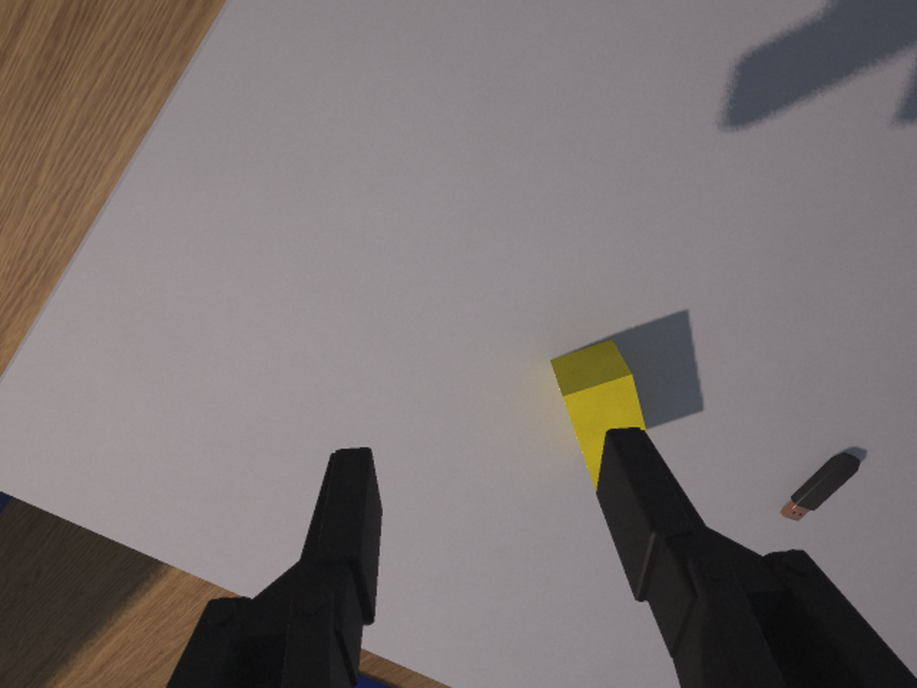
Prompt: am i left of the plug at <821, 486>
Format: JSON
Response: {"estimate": true}

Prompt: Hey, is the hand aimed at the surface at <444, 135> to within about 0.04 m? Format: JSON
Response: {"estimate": false}

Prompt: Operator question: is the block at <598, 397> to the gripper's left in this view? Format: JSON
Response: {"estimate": false}

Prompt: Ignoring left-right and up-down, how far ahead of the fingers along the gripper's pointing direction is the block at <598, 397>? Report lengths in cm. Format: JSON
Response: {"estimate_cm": 8.9}

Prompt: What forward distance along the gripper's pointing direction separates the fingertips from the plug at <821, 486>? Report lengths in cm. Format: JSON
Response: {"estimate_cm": 10.5}

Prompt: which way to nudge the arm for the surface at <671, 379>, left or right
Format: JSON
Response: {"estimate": "right"}

